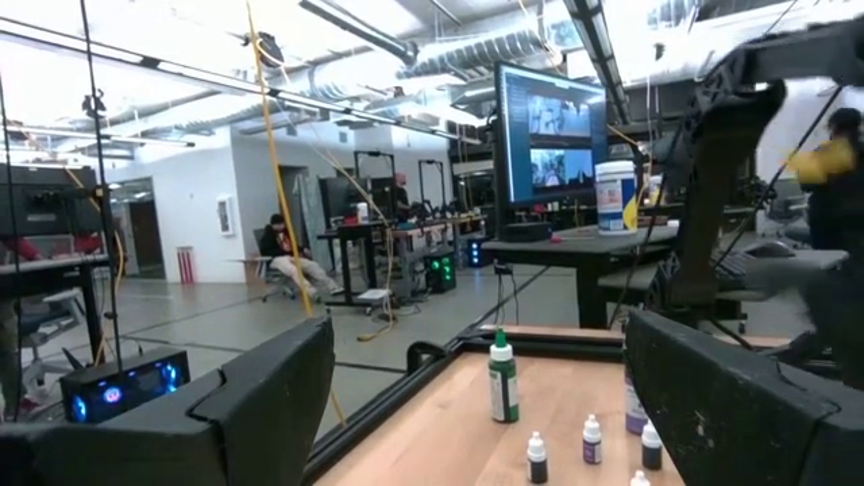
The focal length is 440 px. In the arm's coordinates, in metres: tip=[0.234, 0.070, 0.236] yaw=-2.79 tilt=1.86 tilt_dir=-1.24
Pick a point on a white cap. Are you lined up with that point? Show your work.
White cap: at (535, 443)
Where the gripper would land if lowered vertically: below the picture
Gap right in the picture ≈ 0.075 m
Gap up in the picture ≈ 0.317 m
Picture right, in the arm's axes = (cos(yaw), sin(yaw)) = (cos(-2.79), sin(-2.79)) = (-0.939, -0.344)
Picture up, in the arm's axes = (-sin(yaw), cos(yaw)) = (0.344, -0.939)
Move = gap right × picture right + gap up × picture up = 0.075 × (-0.939, -0.344) + 0.317 × (0.344, -0.939) = (0.039, -0.323) m
Target = tip + move = (0.234, 0.070) + (0.039, -0.323) = (0.273, -0.253) m
Length of the move = √(0.039² + (-0.323)²) = 0.325 m
Lined up (within 0.02 m)? 0.325 ≥ 0.02, so no
